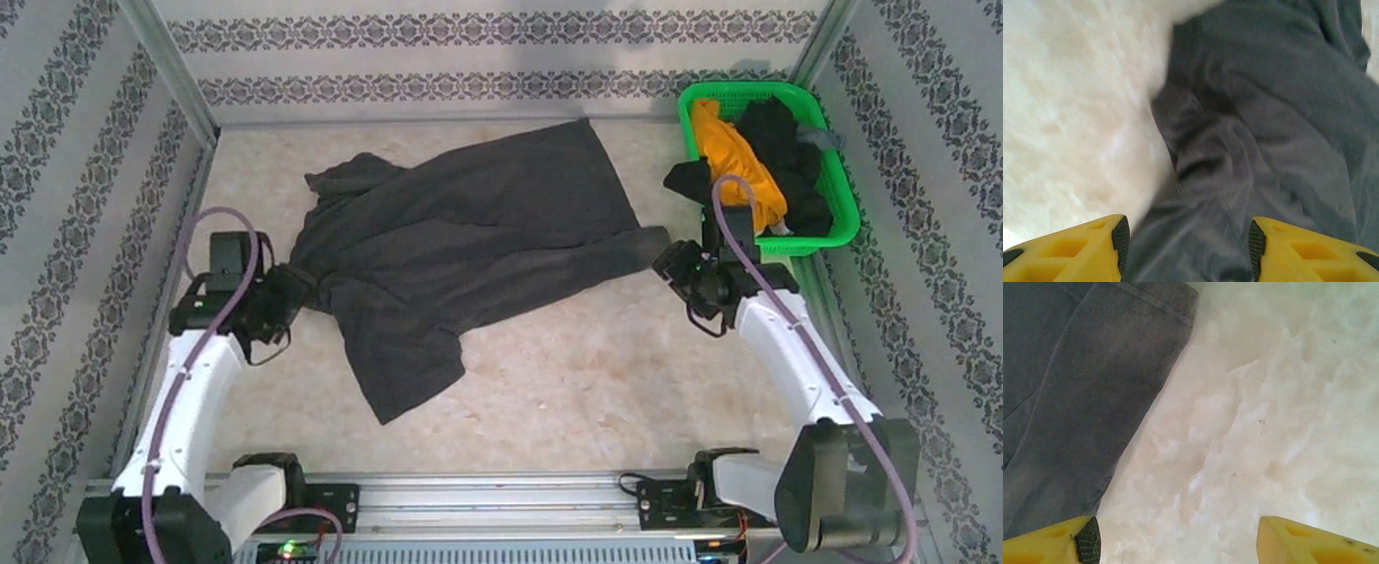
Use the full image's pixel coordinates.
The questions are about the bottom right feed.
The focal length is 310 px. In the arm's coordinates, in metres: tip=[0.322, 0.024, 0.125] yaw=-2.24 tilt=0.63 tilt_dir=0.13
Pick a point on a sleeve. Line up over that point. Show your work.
Sleeve: pixel (1104, 378)
Going straight down, the gripper lands at: (1261, 464)
Error right in the image ≈ -0.114 m
Error up in the image ≈ 0.058 m
Image right, in the arm's axes = (cos(yaw), sin(yaw)) = (cos(-2.24), sin(-2.24)) = (-0.620, -0.784)
Image up, in the arm's axes = (-sin(yaw), cos(yaw)) = (0.784, -0.620)
Move = error right × image right + error up × image up = -0.114 × (-0.620, -0.784) + 0.058 × (0.784, -0.620) = (0.116, 0.053) m
New position = tip + move = (0.322, 0.024) + (0.116, 0.053) = (0.438, 0.077) m
Distance to move = √(0.116² + 0.053²) = 0.128 m
Already lined up (within 0.02 m)? 0.128 ≥ 0.02, so no
